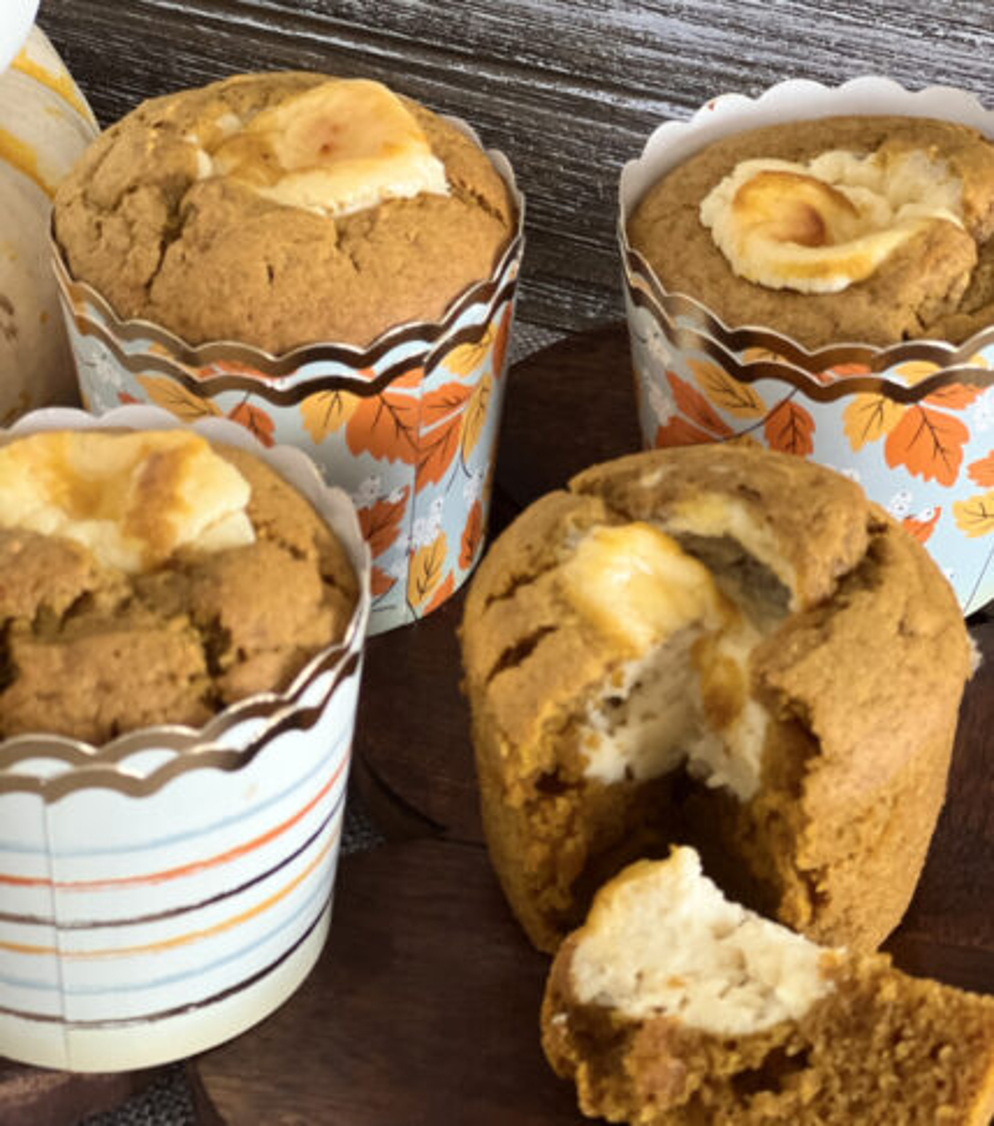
A grasp on the fluted paper liner at [346, 415] requires a jaw opening of about 7 cm.
From the lens, the pumpkin muffin at [714, 691] is about 36 cm away.
From where the picture was taken, the scalloped cup rim at [313, 346] is about 38 cm away.
